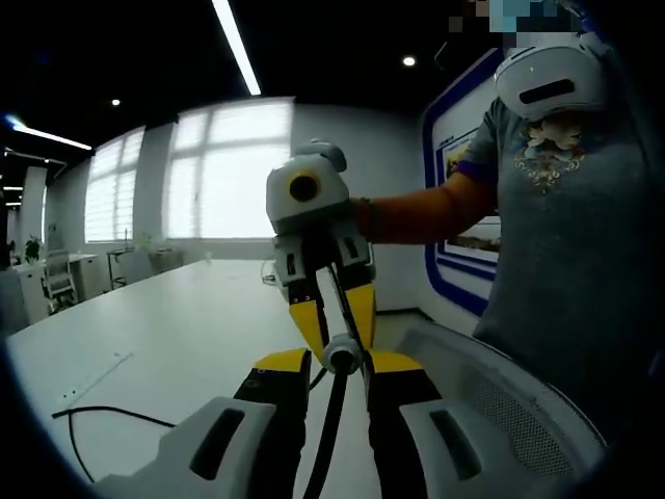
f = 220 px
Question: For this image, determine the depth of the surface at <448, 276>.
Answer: Depth: 1.947 m.

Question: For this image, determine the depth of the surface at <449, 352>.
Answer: Depth: 0.260 m.

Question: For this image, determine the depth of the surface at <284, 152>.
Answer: Depth: 2.281 m.

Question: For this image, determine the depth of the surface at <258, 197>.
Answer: Depth: 2.315 m.

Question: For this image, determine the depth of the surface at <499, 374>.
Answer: Depth: 0.177 m.

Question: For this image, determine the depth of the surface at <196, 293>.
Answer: Depth: 0.872 m.

